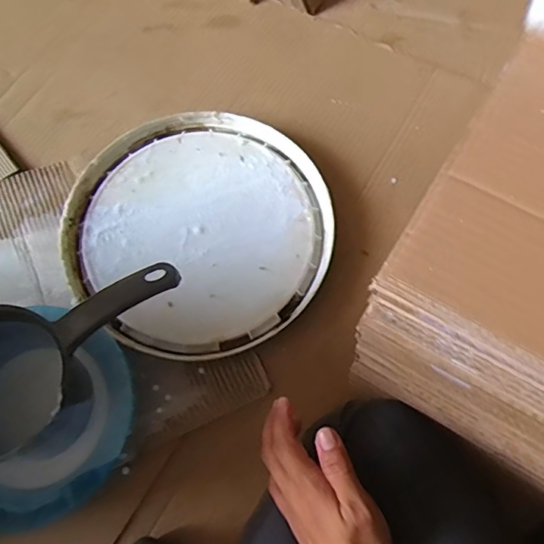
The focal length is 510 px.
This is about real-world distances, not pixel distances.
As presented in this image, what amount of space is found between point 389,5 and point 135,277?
0.570 meters

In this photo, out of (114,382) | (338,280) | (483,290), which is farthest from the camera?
(338,280)

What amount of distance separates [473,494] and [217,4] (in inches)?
27.94

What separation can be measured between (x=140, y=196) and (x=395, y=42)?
0.421 metres

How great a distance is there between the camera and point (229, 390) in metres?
0.559

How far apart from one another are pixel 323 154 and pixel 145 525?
480 mm

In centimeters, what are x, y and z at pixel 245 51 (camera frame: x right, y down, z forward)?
(-3.8, -31.4, 72.0)

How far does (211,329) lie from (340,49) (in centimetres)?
43.8

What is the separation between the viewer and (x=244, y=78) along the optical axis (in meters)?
0.707

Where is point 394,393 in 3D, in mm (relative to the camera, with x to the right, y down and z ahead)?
(115, 114, 476)

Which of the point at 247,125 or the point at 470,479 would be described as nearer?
the point at 470,479

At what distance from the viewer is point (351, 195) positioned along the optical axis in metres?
0.644

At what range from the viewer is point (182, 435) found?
541mm

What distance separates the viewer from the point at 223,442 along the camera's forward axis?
0.543m

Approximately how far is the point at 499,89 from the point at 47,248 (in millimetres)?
516

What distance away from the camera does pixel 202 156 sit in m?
0.638

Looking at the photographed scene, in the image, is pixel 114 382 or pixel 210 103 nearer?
pixel 114 382

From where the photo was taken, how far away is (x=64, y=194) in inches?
25.17

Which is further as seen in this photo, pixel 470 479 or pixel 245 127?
pixel 245 127

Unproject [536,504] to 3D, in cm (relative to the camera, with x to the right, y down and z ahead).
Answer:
(25.3, 22.3, 48.4)

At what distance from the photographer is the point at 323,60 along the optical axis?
71.1 cm

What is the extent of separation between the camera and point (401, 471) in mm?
425

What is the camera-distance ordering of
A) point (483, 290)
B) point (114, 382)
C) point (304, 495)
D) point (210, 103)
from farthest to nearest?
point (210, 103)
point (114, 382)
point (304, 495)
point (483, 290)
